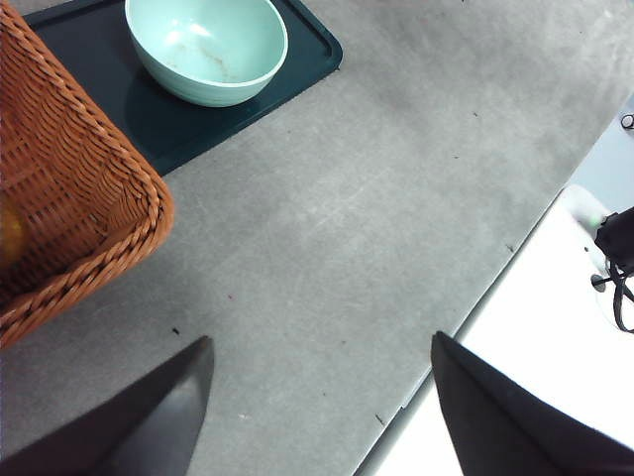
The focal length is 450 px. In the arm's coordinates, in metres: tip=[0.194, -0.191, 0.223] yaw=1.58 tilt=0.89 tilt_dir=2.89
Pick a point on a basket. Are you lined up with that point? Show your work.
Basket: at (69, 188)
Going straight down, the gripper lands at: (233, 426)
Offset right in the picture ≈ -0.125 m
Offset up in the picture ≈ 0.142 m
Picture right, in the arm's axes = (cos(yaw), sin(yaw)) = (cos(1.58), sin(1.58)) = (-0.009, 1.000)
Picture up, in the arm's axes = (-sin(yaw), cos(yaw)) = (-1.000, -0.009)
Move = offset right × picture right + offset up × picture up = -0.125 × (-0.009, 1.000) + 0.142 × (-1.000, -0.009) = (-0.141, -0.126) m
Target = tip + move = (0.194, -0.191) + (-0.141, -0.126) = (0.053, -0.317) m
Length of the move = √((-0.141)² + (-0.126)²) = 0.189 m
Lined up (within 0.02 m)? 0.189 ≥ 0.02, so no
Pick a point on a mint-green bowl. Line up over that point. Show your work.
Mint-green bowl: at (207, 45)
Going straight down, the gripper lands at: (233, 426)
Offset right in the picture ≈ -0.054 m
Offset up in the picture ≈ 0.310 m
Picture right, in the arm's axes = (cos(yaw), sin(yaw)) = (cos(1.58), sin(1.58)) = (-0.009, 1.000)
Picture up, in the arm's axes = (-sin(yaw), cos(yaw)) = (-1.000, -0.009)
Move = offset right × picture right + offset up × picture up = -0.054 × (-0.009, 1.000) + 0.310 × (-1.000, -0.009) = (-0.310, -0.057) m
Target = tip + move = (0.194, -0.191) + (-0.310, -0.057) = (-0.116, -0.248) m
Length of the move = √((-0.310)² + (-0.057)²) = 0.315 m
Lined up before the move (within 0.02 m)? 0.315 ≥ 0.02, so no
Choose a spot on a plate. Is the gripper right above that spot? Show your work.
Plate: at (177, 124)
Going straight down, the gripper lands at: (233, 426)
Offset right in the picture ≈ -0.067 m
Offset up in the picture ≈ 0.220 m
Picture right, in the arm's axes = (cos(yaw), sin(yaw)) = (cos(1.58), sin(1.58)) = (-0.009, 1.000)
Picture up, in the arm's axes = (-sin(yaw), cos(yaw)) = (-1.000, -0.009)
Move = offset right × picture right + offset up × picture up = -0.067 × (-0.009, 1.000) + 0.220 × (-1.000, -0.009) = (-0.219, -0.069) m
Target = tip + move = (0.194, -0.191) + (-0.219, -0.069) = (-0.025, -0.260) m
Length of the move = √((-0.219)² + (-0.069)²) = 0.230 m
Lined up (within 0.02 m)? 0.230 ≥ 0.02, so no
